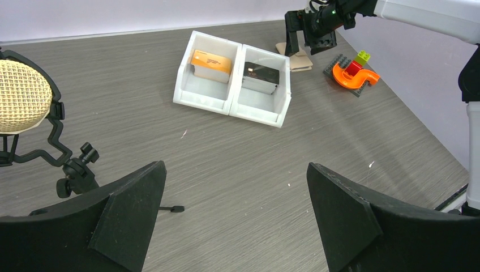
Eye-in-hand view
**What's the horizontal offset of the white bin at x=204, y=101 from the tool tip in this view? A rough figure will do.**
Left 3 inches

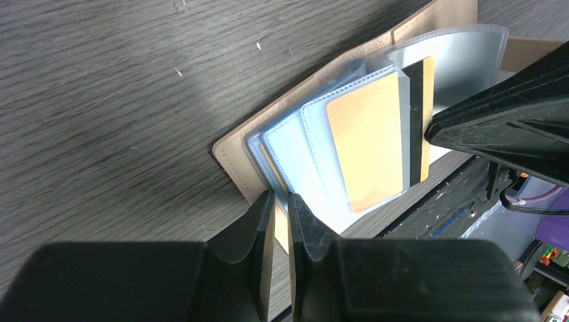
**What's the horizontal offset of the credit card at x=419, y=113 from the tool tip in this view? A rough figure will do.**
Right 3 inches

